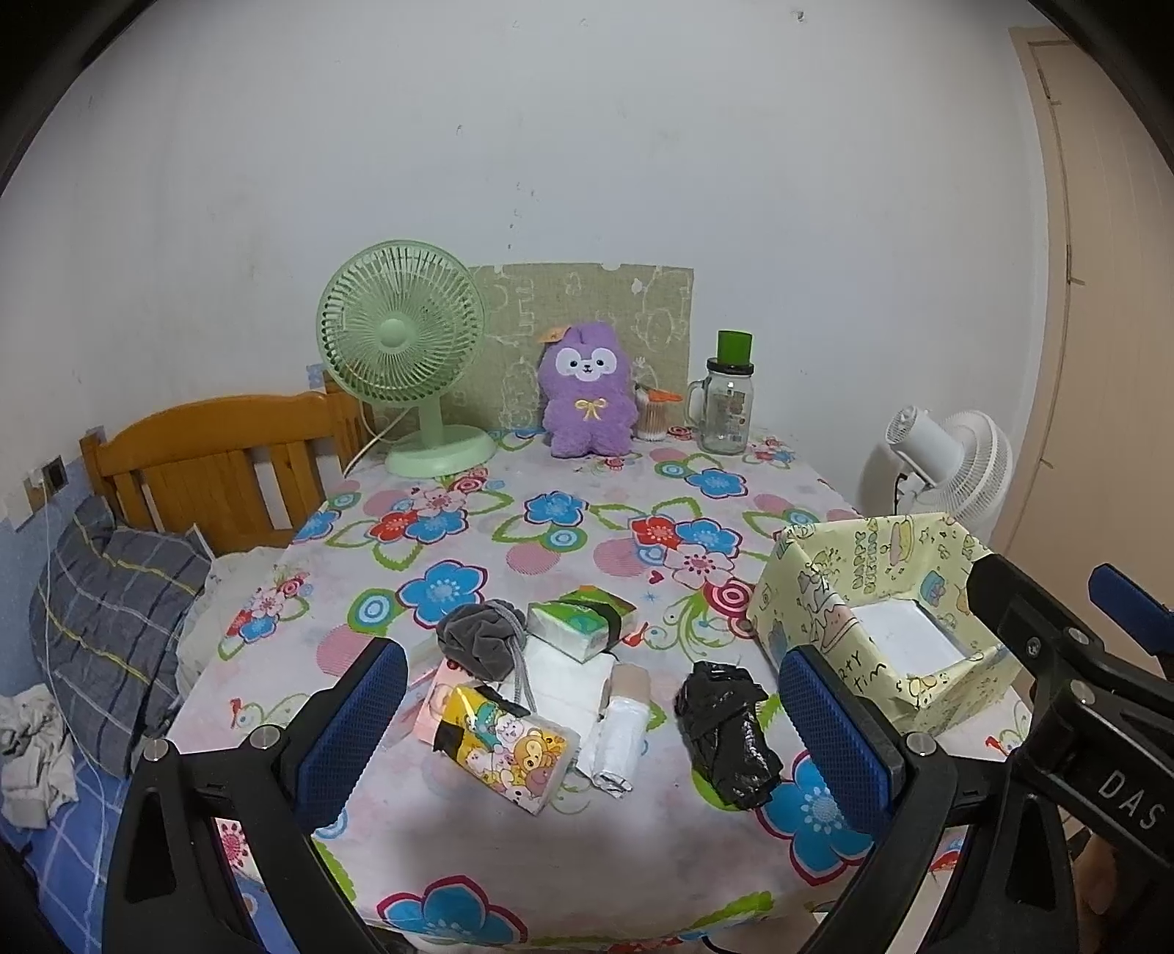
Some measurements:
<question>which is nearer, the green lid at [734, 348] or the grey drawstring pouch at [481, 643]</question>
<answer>Should be the grey drawstring pouch.</answer>
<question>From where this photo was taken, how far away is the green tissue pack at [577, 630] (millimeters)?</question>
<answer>Somewhere near 292 mm.</answer>
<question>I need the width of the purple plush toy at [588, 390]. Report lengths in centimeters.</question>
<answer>Just about 13.7 cm.</answer>
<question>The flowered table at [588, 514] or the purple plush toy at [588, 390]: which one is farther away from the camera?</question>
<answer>My answer is the purple plush toy.</answer>
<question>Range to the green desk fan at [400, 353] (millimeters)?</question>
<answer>Estimated at 475 mm.</answer>
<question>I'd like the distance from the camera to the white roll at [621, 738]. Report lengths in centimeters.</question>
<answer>Approximately 24.2 cm.</answer>
